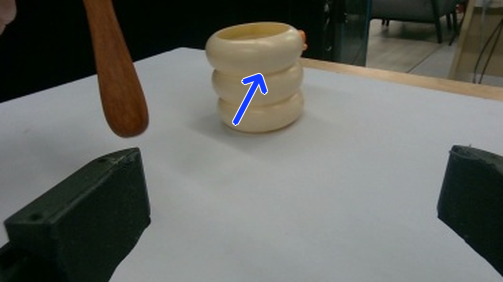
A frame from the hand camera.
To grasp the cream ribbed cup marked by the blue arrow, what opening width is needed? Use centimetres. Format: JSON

{"answer_cm": 9.7}

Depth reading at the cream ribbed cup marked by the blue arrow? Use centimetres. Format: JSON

{"answer_cm": 29.3}

